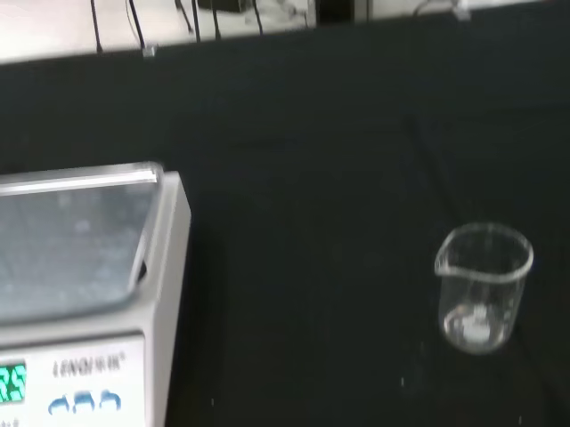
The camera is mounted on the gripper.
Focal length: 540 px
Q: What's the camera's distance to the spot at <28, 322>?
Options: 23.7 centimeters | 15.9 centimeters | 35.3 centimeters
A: 35.3 centimeters
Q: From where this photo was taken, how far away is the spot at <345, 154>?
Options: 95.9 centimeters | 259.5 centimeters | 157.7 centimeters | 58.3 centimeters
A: 58.3 centimeters
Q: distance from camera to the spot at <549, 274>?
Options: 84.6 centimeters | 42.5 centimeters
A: 42.5 centimeters
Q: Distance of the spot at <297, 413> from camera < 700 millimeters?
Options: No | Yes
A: Yes
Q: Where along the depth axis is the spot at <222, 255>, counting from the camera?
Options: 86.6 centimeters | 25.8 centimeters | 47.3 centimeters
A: 47.3 centimeters
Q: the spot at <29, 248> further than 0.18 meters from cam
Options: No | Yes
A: Yes
